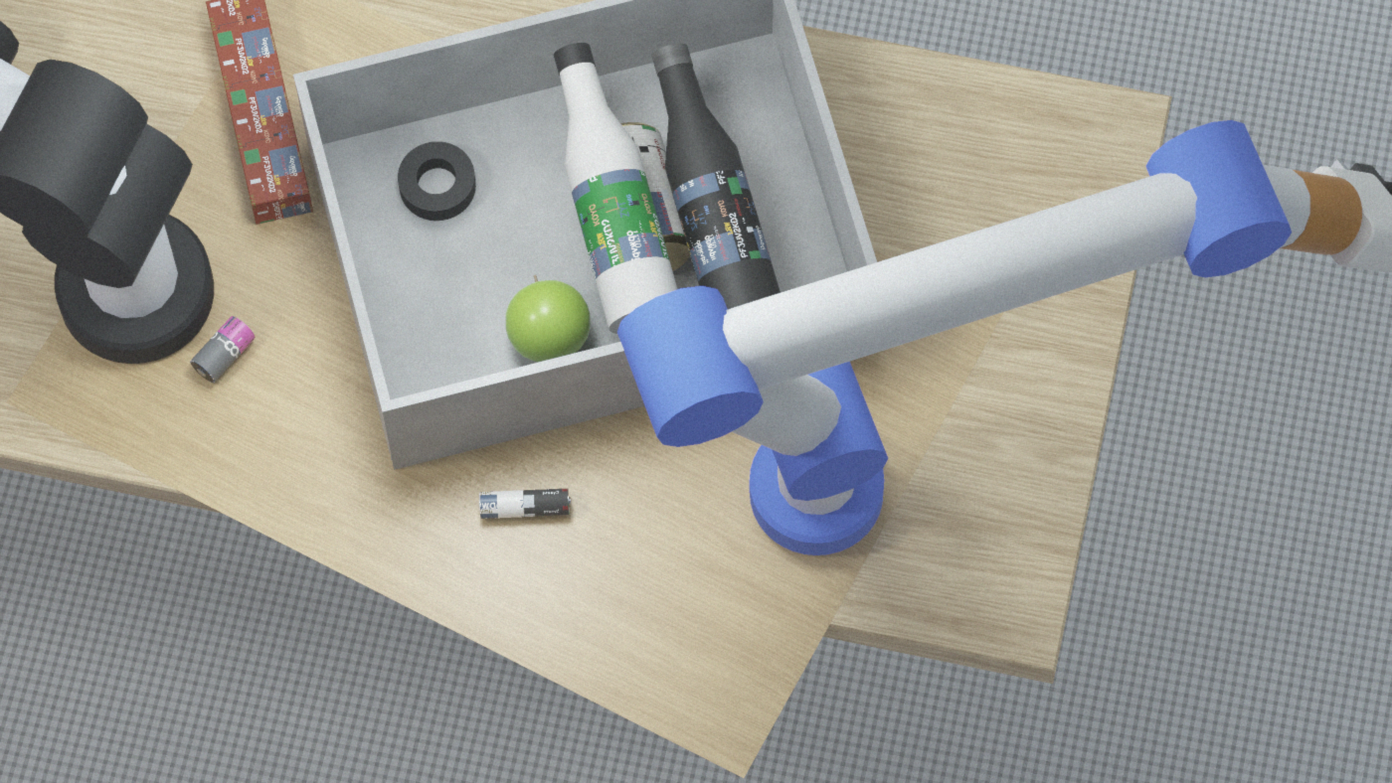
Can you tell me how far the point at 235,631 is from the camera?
4.28 meters

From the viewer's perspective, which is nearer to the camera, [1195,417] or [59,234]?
[59,234]

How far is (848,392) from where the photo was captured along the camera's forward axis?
341.0 cm

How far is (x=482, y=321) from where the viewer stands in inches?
142.70

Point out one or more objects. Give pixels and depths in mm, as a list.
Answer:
- battery [524,503]: 3545 mm

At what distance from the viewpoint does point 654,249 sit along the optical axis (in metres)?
3.52

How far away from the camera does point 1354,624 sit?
4.27m

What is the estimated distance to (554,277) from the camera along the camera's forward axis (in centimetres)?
363.9

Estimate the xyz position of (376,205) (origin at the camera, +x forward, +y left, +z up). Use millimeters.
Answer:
(3666, 259, 151)

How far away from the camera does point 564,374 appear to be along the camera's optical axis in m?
3.50

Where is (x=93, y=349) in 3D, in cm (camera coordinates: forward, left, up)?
(360.5, 48.0, 3.4)

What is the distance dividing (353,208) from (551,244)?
0.16 metres

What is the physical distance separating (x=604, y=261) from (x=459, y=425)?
0.563 ft

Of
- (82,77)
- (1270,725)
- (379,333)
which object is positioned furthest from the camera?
(1270,725)

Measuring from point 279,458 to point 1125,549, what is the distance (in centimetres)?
103.4

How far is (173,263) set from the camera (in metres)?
3.58

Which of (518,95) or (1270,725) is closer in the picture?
(518,95)

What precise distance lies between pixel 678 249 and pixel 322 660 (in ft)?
2.75
